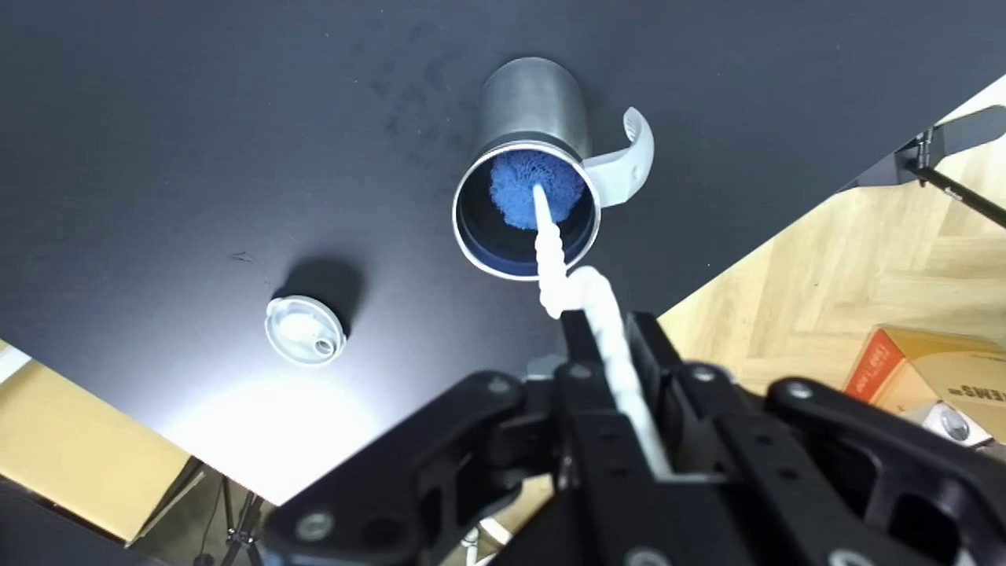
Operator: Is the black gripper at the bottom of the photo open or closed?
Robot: Closed
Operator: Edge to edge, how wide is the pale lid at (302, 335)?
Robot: 0.093 meters.
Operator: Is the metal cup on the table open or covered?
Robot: Open
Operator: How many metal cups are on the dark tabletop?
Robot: Just one
